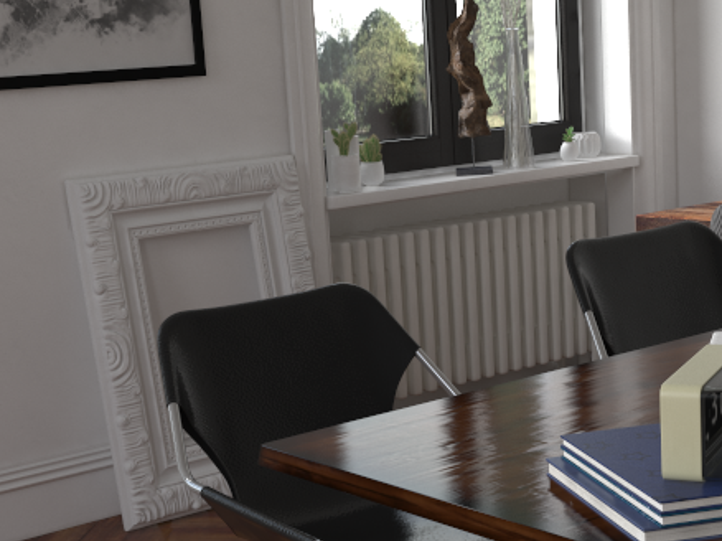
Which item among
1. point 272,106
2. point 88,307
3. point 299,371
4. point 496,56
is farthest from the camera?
point 496,56

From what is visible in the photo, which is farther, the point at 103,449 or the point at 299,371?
the point at 103,449

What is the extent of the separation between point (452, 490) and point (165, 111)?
9.00ft

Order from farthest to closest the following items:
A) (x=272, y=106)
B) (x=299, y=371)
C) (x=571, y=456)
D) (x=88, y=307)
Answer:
(x=272, y=106) → (x=88, y=307) → (x=299, y=371) → (x=571, y=456)

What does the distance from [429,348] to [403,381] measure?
17 centimetres

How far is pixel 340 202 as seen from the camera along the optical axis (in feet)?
16.3

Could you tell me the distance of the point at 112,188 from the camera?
4.41 meters

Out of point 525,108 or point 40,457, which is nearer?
point 40,457

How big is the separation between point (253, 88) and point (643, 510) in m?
3.16

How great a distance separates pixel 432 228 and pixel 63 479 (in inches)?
69.2

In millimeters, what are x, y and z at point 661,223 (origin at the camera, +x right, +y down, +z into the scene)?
(1051, -162, 5133)

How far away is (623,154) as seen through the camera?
5.94 metres

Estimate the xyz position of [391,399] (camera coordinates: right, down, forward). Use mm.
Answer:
(67, 286, 3219)

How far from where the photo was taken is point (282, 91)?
4837 millimetres

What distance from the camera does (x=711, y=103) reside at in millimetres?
5882

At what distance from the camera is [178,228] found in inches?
180

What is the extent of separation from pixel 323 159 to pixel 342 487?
2.86m

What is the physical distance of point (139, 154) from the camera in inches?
178

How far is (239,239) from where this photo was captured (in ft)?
15.7

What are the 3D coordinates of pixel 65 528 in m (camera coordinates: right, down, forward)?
(-0.91, 0.79, 4.45)

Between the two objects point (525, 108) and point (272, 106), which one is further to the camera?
point (525, 108)

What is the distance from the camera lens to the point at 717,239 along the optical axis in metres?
3.97

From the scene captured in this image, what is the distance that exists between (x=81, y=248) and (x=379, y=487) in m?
2.43
